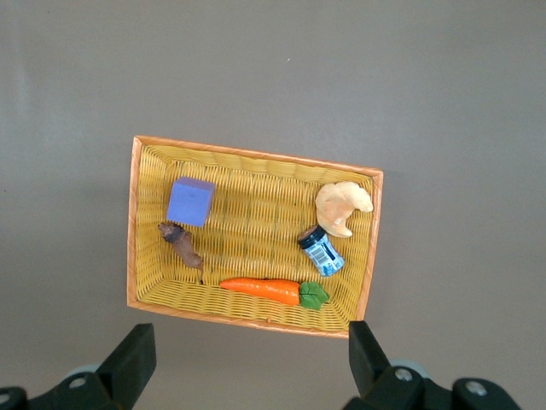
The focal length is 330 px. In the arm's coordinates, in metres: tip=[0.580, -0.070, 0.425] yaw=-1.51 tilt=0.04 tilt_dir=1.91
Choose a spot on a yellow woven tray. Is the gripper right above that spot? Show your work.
Yellow woven tray: pixel (262, 208)
Spot straight below the gripper: (276, 209)
Error right in the picture ≈ -0.025 m
Error up in the picture ≈ 0.003 m
Picture right, in the arm's axes = (cos(yaw), sin(yaw)) = (cos(-1.51), sin(-1.51)) = (0.061, -0.998)
Picture up, in the arm's axes = (-sin(yaw), cos(yaw)) = (0.998, 0.061)
Move = error right * picture right + error up * picture up = -0.025 * (0.061, -0.998) + 0.003 * (0.998, 0.061) = (0.001, 0.025) m
New position = tip + move = (0.580, -0.070) + (0.001, 0.025) = (0.581, -0.045) m
Length of the move = sqrt(0.001^2 + 0.025^2) = 0.025 m
Lined up (within 0.02 m)? 0.025 >= 0.02, so no
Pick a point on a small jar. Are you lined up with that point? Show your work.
Small jar: pixel (313, 241)
Spot straight below the gripper: (276, 209)
Error right in the picture ≈ 0.062 m
Error up in the picture ≈ -0.048 m
Picture right, in the arm's axes = (cos(yaw), sin(yaw)) = (cos(-1.51), sin(-1.51)) = (0.061, -0.998)
Picture up, in the arm's axes = (-sin(yaw), cos(yaw)) = (0.998, 0.061)
Move = error right * picture right + error up * picture up = 0.062 * (0.061, -0.998) + (-0.048) * (0.998, 0.061) = (-0.044, -0.065) m
New position = tip + move = (0.580, -0.070) + (-0.044, -0.065) = (0.536, -0.135) m
Length of the move = sqrt((-0.044)^2 + (-0.065)^2) = 0.078 m
Lined up (within 0.02 m)? 0.078 >= 0.02, so no
